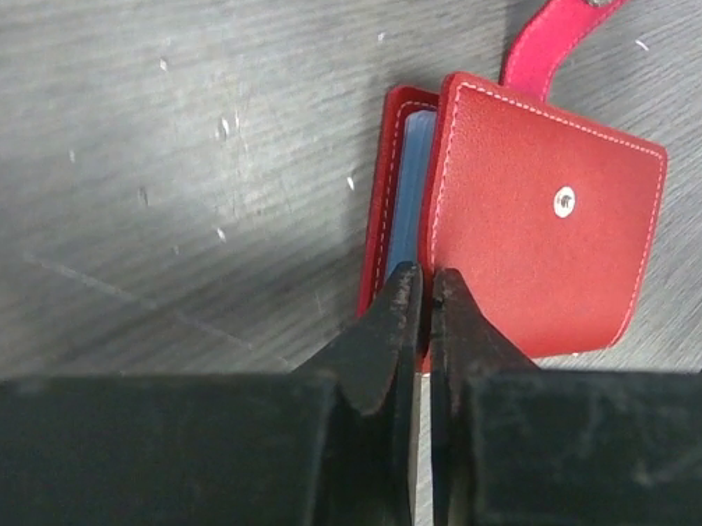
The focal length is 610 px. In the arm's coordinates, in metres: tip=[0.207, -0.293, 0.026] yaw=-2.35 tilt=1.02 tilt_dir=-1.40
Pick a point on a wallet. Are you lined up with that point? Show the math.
Wallet: at (517, 191)
Going straight down, the gripper lands at: (385, 272)
Gap right in the picture ≈ 0.028 m
Gap up in the picture ≈ 0.021 m
Picture right, in the arm's axes = (cos(yaw), sin(yaw)) = (cos(-2.35), sin(-2.35)) = (-0.703, -0.711)
Picture up, in the arm's axes = (-sin(yaw), cos(yaw)) = (0.711, -0.703)
Move = gap right × picture right + gap up × picture up = 0.028 × (-0.703, -0.711) + 0.021 × (0.711, -0.703) = (-0.005, -0.035) m
Goal = tip + move = (0.207, -0.293) + (-0.005, -0.035) = (0.202, -0.328) m
Length of the move = √((-0.005)² + (-0.035)²) = 0.035 m
Lined up (within 0.02 m)? 0.035 ≥ 0.02, so no
